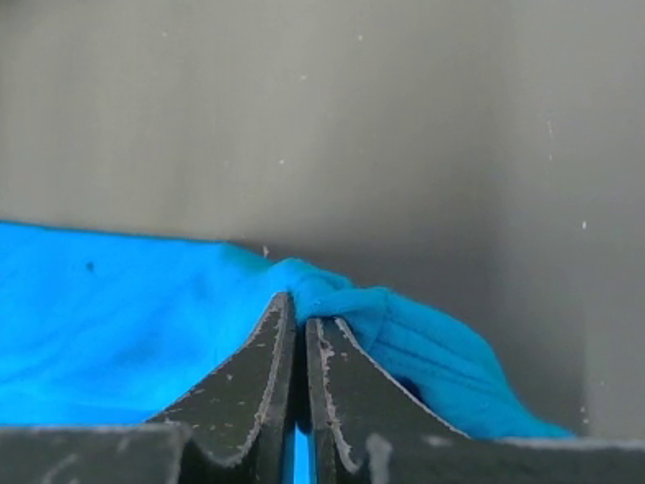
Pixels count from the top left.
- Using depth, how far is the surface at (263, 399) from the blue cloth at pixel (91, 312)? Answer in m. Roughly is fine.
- About 0.36 m
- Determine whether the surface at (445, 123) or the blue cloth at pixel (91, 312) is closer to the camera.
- The surface at (445, 123)
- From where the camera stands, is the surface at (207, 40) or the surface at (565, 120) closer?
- The surface at (565, 120)
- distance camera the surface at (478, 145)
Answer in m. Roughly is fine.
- About 0.32 m
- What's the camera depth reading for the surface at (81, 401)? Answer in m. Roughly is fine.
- About 0.40 m
